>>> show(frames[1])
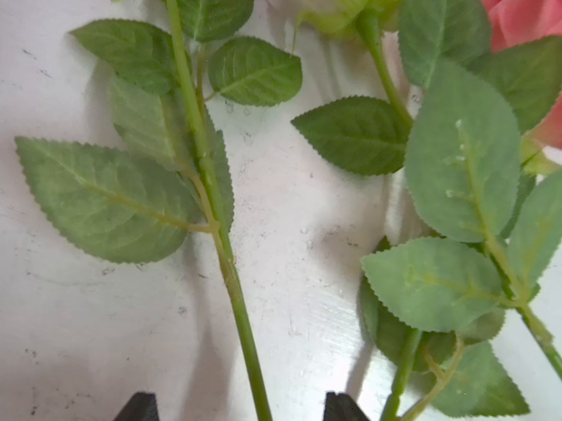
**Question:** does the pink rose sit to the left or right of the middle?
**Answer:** right

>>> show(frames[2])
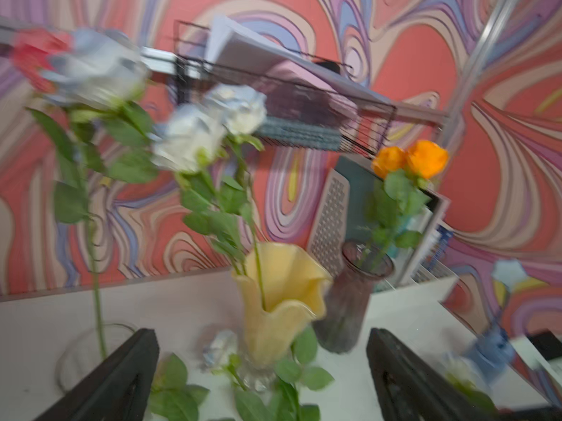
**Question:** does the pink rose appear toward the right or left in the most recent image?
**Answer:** left

